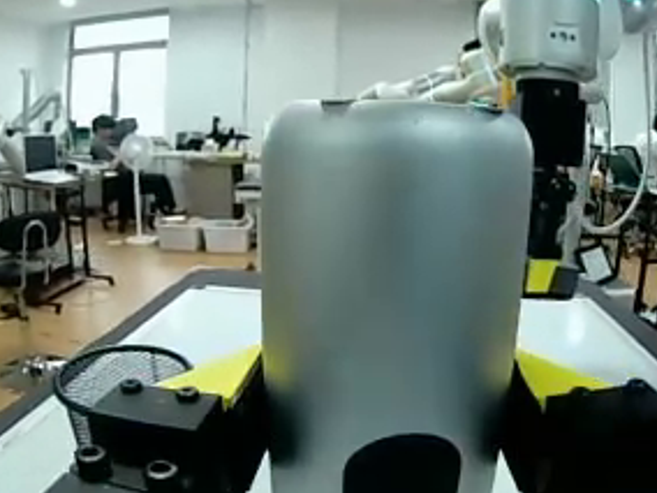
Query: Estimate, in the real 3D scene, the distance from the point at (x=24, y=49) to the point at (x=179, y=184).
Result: roughly 277.5 centimetres
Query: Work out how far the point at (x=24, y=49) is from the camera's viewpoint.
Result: roughly 488.6 centimetres
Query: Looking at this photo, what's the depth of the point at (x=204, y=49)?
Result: roughly 528.7 centimetres
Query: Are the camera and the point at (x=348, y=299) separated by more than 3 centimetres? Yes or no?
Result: yes
